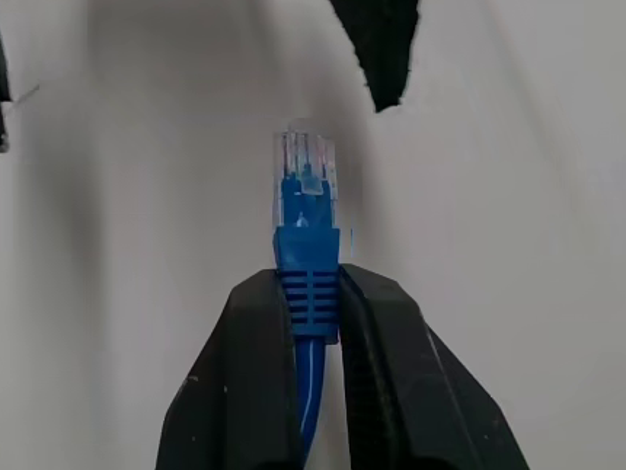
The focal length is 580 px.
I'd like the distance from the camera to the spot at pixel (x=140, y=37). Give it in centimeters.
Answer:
18.2 cm
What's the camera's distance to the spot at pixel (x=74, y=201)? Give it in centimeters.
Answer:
15.4 cm
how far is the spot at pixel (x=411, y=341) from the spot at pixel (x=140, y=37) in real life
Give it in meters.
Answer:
0.150 m
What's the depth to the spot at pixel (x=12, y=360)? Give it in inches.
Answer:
5.3 in
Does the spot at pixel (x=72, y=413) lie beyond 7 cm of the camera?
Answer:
Yes
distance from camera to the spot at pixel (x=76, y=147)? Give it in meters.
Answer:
0.161 m
